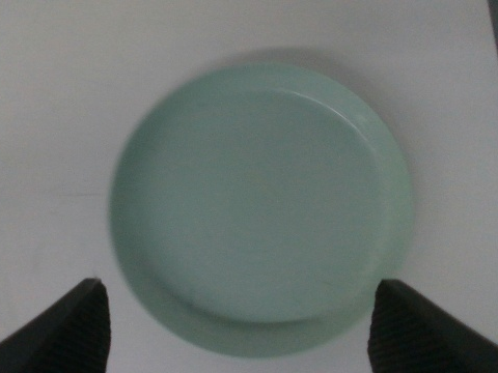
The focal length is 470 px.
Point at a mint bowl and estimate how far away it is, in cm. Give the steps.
Position in the image: (258, 202)
Edges: (175, 334), (342, 86)
Size in pixels = √((342 - 175)² + (334 - 86)²) = 299 px
Actual size ≈ 18.9 cm
Distance = focal length · actual size / size in pixels = 470 · 18.9 / 299 = 29.7 cm
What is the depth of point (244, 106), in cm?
31.3
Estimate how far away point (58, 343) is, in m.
0.086
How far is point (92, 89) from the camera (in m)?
0.323
